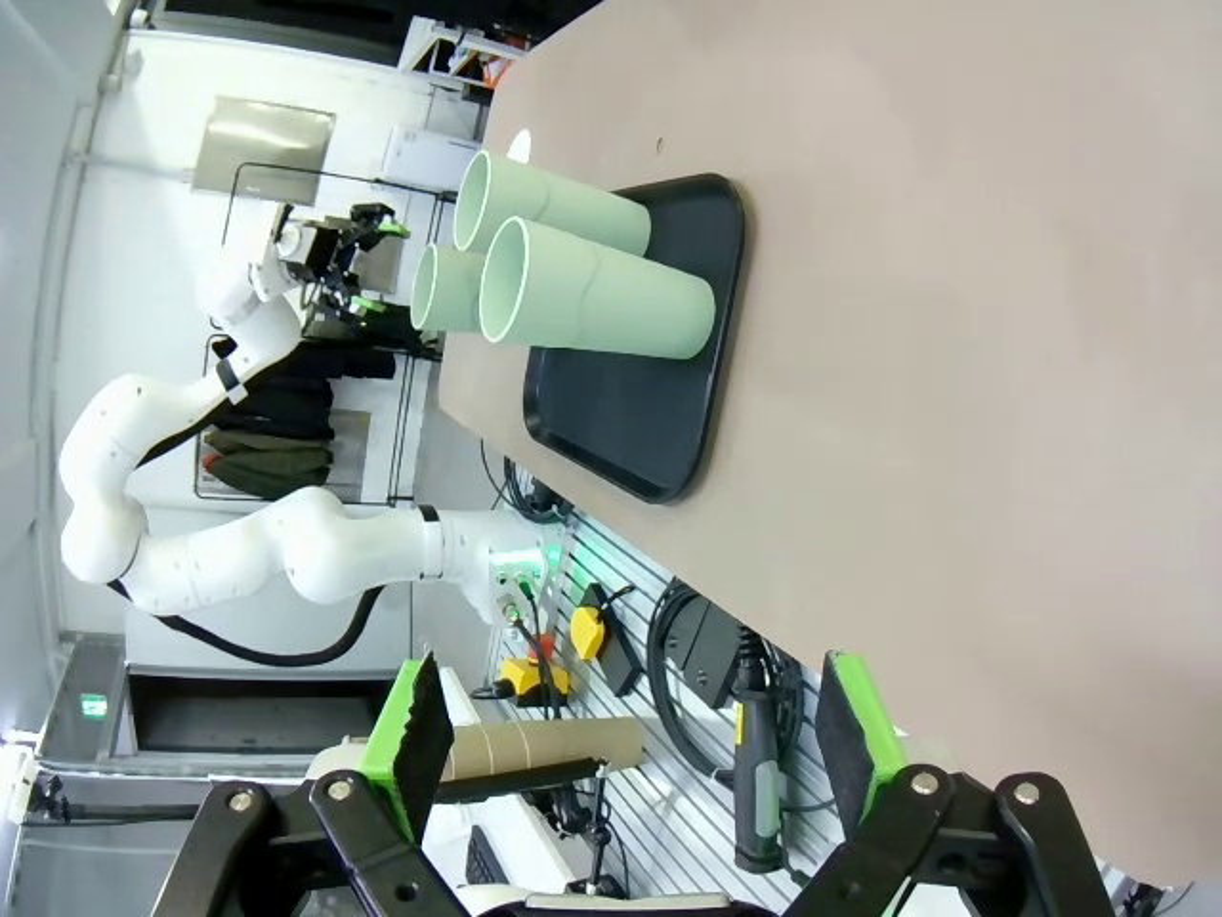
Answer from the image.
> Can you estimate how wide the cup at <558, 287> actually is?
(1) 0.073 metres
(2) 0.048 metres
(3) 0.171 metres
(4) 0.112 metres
1
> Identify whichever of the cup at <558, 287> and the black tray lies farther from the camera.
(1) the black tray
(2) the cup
1
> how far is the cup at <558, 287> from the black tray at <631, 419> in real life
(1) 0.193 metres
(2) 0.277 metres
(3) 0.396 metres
1
